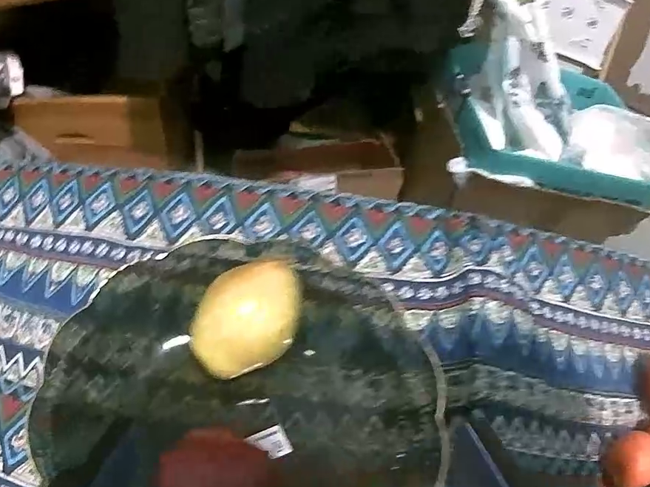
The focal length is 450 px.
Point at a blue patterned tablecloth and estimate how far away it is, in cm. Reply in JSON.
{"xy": [523, 274], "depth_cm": 33.9}
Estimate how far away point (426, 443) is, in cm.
23.4
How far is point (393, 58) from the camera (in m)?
0.556
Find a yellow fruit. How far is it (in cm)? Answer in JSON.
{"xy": [248, 318], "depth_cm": 26.4}
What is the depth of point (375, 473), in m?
0.250
